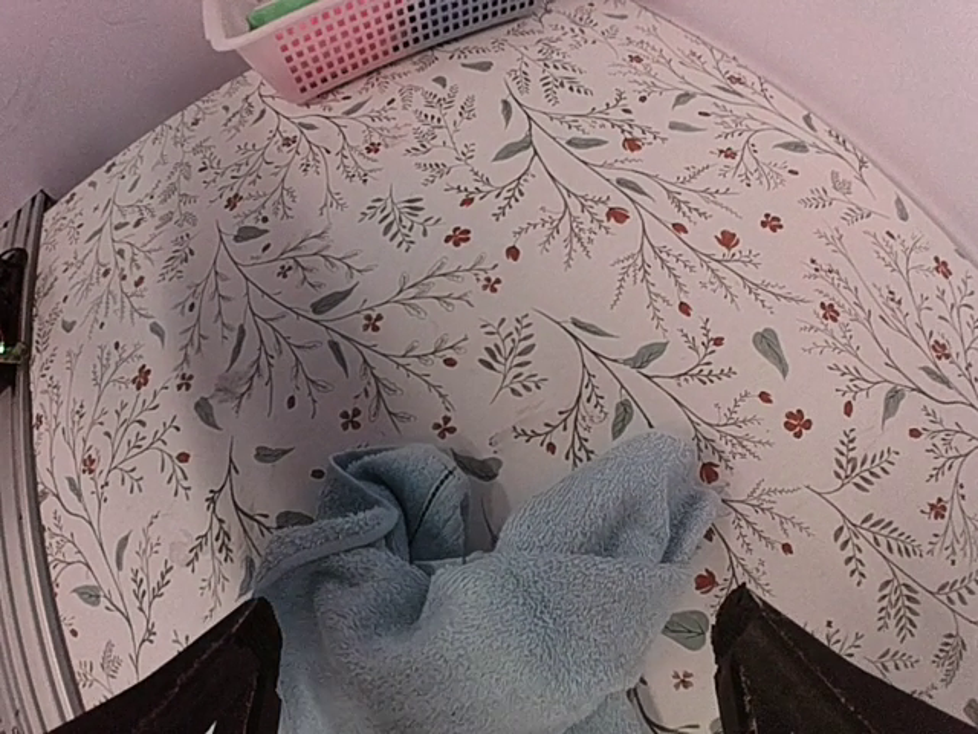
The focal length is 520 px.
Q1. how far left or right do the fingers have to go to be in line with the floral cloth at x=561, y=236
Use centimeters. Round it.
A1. right: 4

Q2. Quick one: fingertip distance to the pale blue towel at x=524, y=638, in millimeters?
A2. 73

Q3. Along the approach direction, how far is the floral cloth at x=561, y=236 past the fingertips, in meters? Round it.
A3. 0.26

